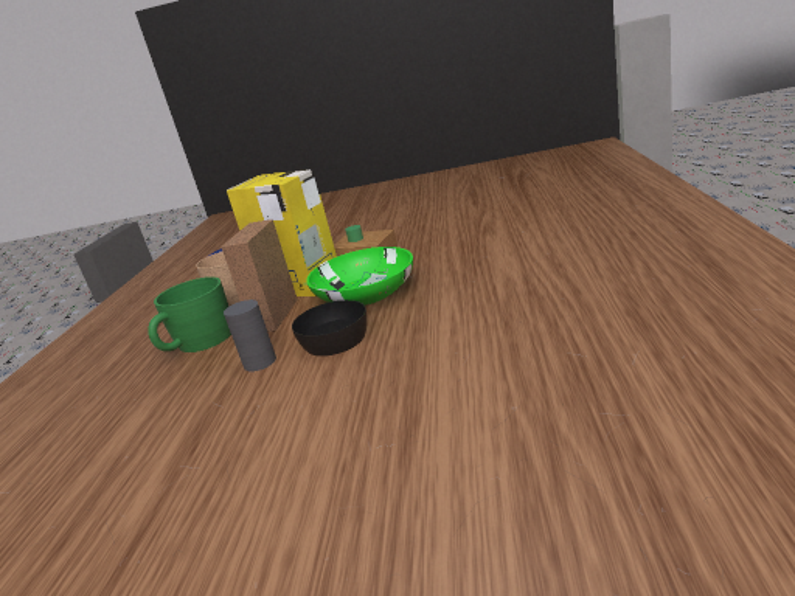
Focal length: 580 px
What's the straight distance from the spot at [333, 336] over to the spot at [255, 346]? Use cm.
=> 8.3
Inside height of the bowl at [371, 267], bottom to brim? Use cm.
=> 3.1
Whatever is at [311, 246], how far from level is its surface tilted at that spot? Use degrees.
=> 90
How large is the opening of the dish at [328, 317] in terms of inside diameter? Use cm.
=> 8.1
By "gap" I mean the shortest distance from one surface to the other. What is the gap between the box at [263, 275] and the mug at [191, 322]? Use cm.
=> 2.4
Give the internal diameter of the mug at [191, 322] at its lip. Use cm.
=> 7.4
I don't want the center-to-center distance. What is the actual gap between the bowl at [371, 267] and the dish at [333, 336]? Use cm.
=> 0.9
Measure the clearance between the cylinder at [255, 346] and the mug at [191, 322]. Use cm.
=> 7.0
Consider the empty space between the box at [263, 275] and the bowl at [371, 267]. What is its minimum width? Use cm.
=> 2.9
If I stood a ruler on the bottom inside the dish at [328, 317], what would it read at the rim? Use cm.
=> 2.2
